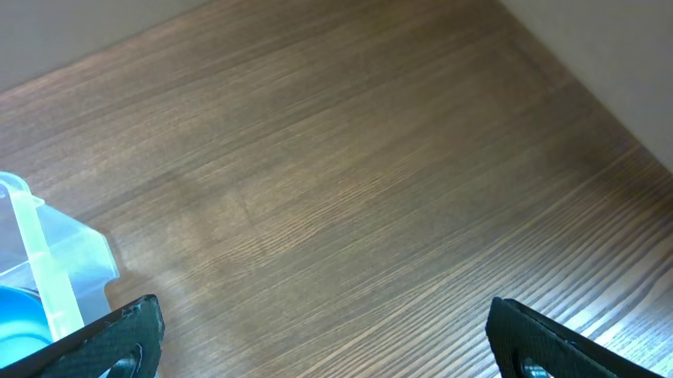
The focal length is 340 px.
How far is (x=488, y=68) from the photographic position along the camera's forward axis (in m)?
0.475

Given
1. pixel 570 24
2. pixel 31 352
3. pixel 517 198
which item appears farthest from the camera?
pixel 570 24

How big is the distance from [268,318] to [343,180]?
0.579 feet

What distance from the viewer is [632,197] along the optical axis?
41.6 cm

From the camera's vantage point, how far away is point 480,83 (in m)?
0.466

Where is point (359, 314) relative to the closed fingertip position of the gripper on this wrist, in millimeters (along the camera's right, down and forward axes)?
(27, 100, 268)

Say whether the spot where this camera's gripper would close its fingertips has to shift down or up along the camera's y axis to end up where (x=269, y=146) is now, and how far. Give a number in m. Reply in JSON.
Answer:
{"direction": "up", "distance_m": 0.086}

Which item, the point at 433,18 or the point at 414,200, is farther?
the point at 433,18

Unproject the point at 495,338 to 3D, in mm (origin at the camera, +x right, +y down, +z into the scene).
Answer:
(44, 41, 92)

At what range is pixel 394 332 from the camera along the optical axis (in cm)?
35.8

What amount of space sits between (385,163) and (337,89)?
122 mm

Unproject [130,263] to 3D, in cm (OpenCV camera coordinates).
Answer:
(-22.4, 8.3, 37.4)

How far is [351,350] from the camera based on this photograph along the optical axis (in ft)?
1.153

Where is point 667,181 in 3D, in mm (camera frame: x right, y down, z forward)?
(419, -8, 425)

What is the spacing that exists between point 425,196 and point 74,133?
0.443 metres

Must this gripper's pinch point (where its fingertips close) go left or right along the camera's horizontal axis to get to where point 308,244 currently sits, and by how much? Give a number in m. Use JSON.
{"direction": "left", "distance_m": 0.028}

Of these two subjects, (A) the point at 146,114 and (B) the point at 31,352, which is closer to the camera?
(B) the point at 31,352

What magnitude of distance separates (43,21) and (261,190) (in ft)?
1.083

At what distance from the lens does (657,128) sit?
0.425m

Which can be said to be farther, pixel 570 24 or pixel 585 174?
pixel 570 24

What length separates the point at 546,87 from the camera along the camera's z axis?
467 mm

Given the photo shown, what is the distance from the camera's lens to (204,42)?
1.560ft

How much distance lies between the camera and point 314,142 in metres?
0.429

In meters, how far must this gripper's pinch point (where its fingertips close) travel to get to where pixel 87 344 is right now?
0.056

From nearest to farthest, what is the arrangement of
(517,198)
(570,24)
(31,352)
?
1. (31,352)
2. (517,198)
3. (570,24)

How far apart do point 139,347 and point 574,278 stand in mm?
442

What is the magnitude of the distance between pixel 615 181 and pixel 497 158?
149mm
